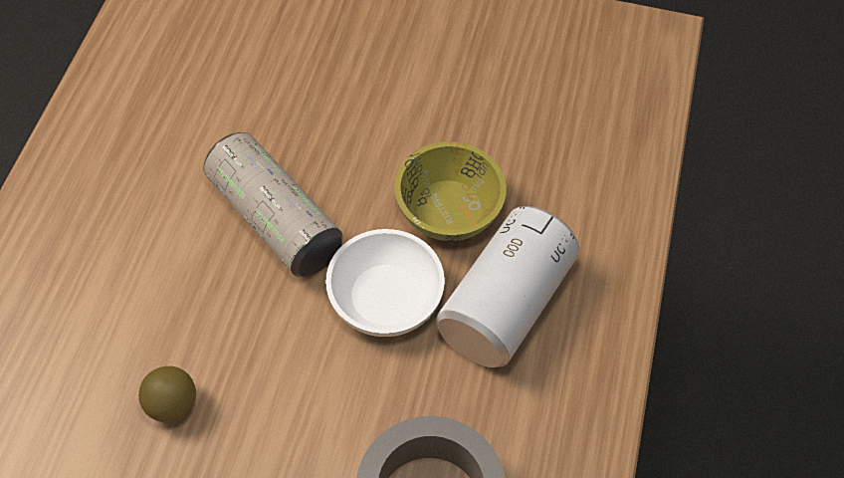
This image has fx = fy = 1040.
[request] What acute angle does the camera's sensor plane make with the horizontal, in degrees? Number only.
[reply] 31
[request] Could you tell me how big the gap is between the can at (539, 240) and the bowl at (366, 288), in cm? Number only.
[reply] 0.7
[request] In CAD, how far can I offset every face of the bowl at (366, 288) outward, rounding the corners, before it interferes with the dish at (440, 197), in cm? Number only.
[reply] 0.6
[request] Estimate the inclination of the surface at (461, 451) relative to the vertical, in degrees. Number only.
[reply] 1
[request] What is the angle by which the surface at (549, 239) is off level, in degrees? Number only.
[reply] 22
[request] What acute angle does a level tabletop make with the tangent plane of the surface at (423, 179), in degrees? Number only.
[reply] 60
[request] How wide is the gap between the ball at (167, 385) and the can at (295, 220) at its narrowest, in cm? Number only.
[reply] 11.6
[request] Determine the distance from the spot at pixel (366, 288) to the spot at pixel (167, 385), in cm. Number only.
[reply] 18.3
